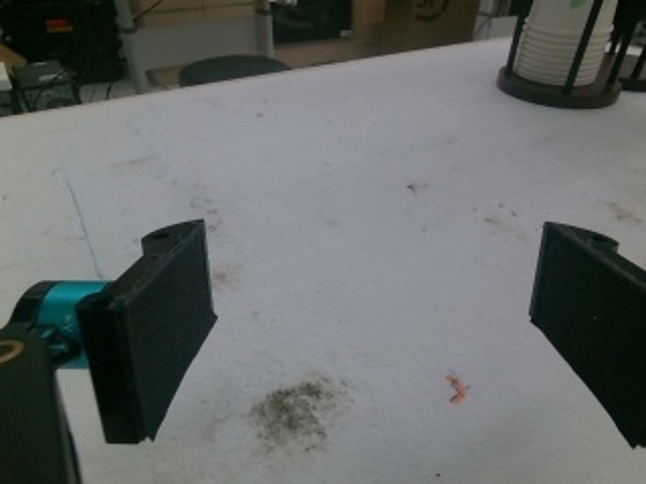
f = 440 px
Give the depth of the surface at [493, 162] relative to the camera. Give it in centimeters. 28.8 centimetres.
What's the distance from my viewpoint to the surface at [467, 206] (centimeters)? 24.3 centimetres.
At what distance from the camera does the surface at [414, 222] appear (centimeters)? 23.0 centimetres.
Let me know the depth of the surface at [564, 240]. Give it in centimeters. 9.4 centimetres.
